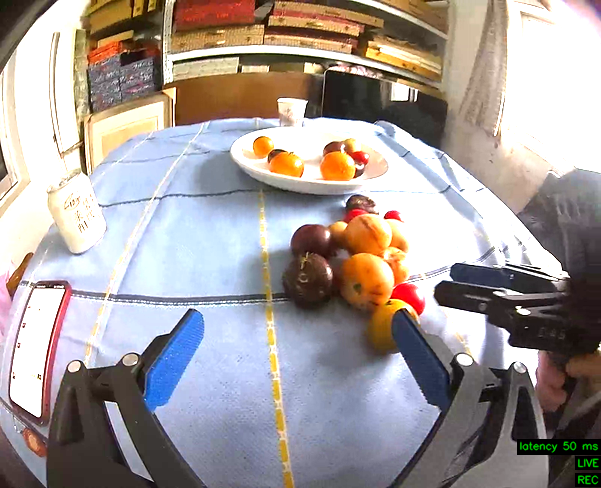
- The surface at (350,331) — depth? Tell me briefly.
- I'd estimate 0.164 meters.
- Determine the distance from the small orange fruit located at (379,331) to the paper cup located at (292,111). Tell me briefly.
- ~0.514 meters
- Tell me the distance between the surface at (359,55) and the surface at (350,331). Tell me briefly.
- Close to 1.563 meters.
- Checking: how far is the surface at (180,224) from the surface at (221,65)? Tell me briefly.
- Roughly 1.293 meters in a straight line.
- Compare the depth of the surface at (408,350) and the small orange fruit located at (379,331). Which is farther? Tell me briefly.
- The farther one is the small orange fruit located at (379,331).
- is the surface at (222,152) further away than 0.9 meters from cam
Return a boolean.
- False
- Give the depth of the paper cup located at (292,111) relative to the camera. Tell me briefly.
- I'd estimate 0.481 meters.
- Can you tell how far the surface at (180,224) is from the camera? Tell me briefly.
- 0.241 meters or so.
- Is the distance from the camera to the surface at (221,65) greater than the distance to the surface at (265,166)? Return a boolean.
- True
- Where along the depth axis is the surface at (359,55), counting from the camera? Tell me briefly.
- Maybe 1.030 meters.
